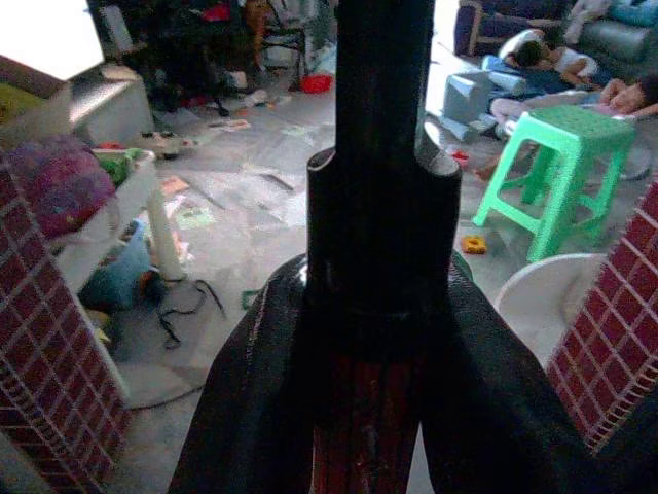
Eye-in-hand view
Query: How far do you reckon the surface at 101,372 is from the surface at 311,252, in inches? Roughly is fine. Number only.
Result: 35
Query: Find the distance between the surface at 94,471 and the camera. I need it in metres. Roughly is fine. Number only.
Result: 0.77
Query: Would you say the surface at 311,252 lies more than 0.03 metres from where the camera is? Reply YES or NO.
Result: YES
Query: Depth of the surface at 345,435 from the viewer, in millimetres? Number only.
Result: 77
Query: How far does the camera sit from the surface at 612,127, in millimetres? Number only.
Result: 1246
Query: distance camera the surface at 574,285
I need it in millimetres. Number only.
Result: 1093
